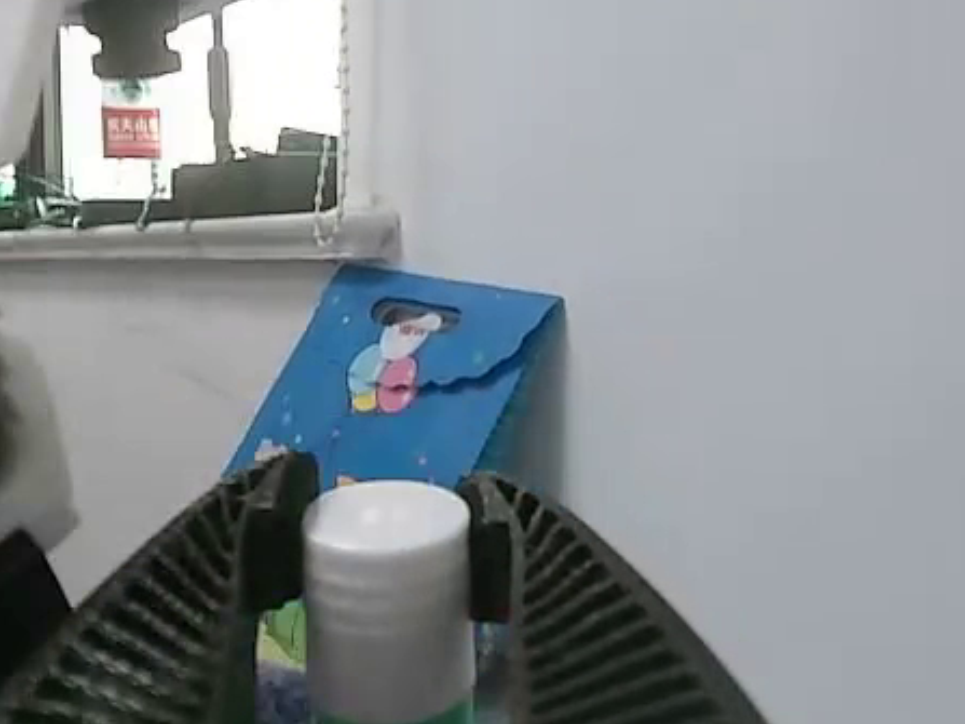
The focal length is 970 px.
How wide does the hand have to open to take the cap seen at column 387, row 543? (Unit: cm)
About 1.9 cm
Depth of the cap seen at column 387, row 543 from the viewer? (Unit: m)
About 0.112 m
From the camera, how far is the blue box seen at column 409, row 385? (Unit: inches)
About 22.2 in
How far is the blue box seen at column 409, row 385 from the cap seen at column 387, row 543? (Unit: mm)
About 452 mm
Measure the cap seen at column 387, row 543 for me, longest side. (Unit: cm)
About 2.8 cm
